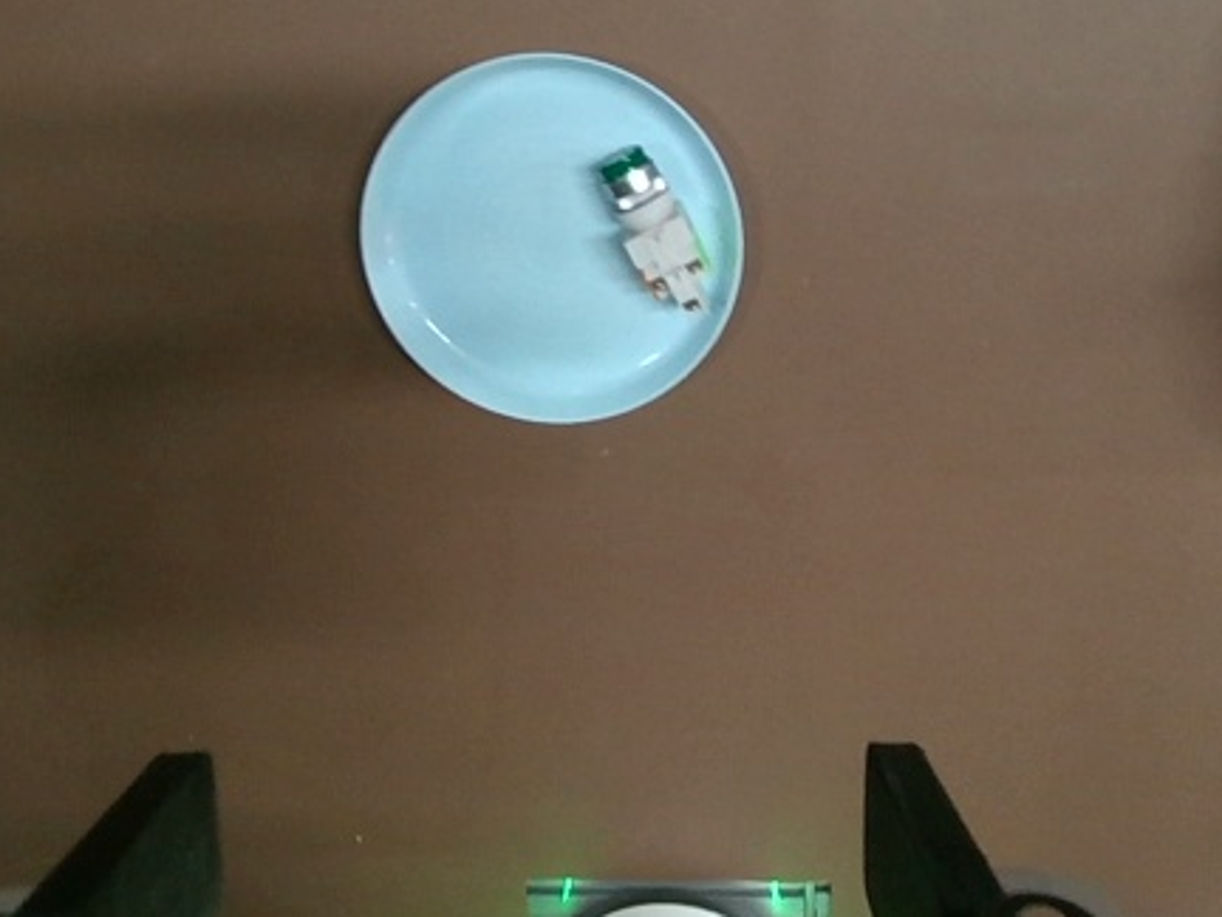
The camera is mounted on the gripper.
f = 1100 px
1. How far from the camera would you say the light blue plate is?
Looks like 548 millimetres.
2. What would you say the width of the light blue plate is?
Around 182 millimetres across.
